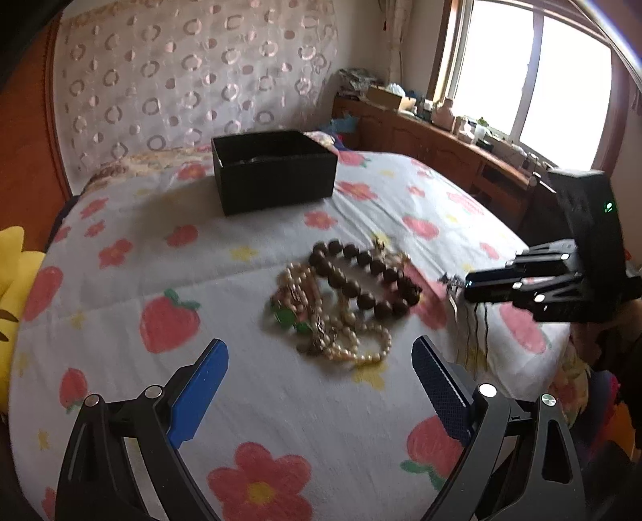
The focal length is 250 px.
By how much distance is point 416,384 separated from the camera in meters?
0.14

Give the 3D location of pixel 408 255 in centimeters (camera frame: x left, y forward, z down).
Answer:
(-8.6, 22.8, -1.7)

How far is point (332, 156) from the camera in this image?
0.801 ft

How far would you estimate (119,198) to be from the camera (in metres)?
0.25

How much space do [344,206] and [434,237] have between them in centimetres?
11.2

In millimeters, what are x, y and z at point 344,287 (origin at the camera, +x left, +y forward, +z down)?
(-18, 181, 11)

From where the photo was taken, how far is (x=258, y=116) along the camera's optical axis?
1724 millimetres

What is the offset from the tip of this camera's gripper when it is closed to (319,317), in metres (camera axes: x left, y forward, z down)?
(0.000, 0.036, -0.004)

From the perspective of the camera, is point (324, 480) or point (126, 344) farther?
point (126, 344)

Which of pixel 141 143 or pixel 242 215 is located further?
pixel 141 143

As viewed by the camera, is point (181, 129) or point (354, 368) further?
point (181, 129)

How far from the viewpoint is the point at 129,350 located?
12.6 centimetres

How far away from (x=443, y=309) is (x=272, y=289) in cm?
14.1

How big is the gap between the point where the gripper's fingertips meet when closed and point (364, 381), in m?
0.04

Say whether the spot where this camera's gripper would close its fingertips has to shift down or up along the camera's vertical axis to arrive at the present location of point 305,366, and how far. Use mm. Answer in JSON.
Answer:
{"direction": "down", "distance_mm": 22}

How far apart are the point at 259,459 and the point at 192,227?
0.21 m

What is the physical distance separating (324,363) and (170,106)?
2086 millimetres

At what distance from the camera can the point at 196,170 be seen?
32.0 cm

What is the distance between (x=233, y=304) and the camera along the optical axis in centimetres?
16.8

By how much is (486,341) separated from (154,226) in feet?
1.11

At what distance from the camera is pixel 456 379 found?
0.238ft

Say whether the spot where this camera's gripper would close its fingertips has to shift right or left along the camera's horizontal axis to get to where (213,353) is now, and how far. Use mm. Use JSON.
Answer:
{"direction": "left", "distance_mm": 45}

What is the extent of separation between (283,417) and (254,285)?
9.9 centimetres

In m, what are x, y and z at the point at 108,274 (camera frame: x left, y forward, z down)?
(0.195, 0.164, 0.001)

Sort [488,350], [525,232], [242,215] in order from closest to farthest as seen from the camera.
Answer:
[488,350] < [242,215] < [525,232]

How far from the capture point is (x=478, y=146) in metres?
1.20

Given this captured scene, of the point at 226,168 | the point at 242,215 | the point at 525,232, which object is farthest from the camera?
the point at 525,232
